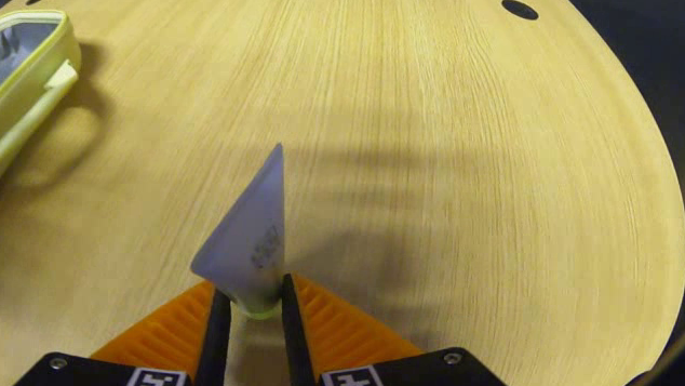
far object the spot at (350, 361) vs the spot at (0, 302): the spot at (0, 302)
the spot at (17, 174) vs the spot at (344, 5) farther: the spot at (344, 5)
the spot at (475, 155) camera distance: 0.252 meters
